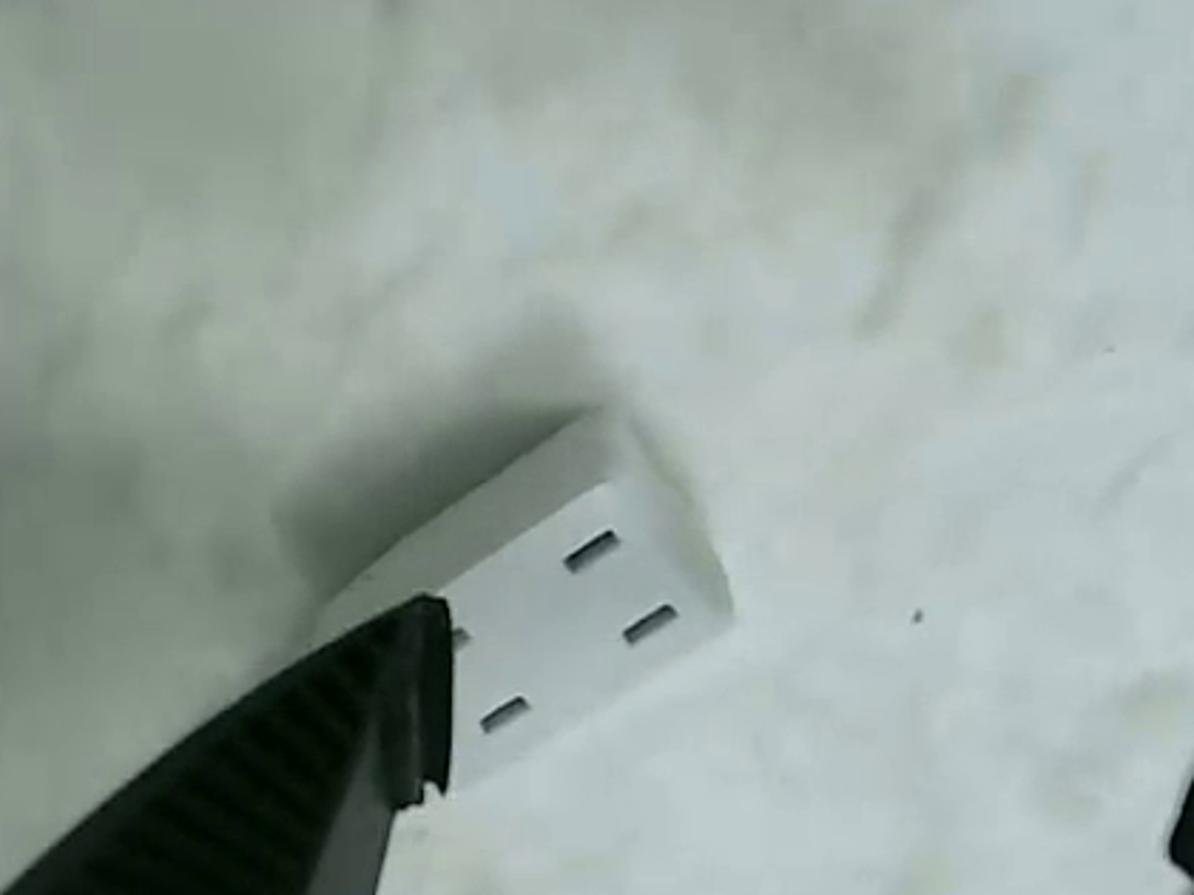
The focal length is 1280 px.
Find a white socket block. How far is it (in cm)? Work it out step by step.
Pixel: (561, 600)
Edges: (448, 506), (594, 708)
Size in pixels = √((594 - 448)² + (708 - 506)²) = 249 px
Real size ≈ 3.2 cm
Distance = focal length · real size / size in pixels = 1280 · 3.2 / 249 = 16.4 cm
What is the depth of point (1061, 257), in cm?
15.8
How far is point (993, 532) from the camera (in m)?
0.172
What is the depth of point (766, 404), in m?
0.165
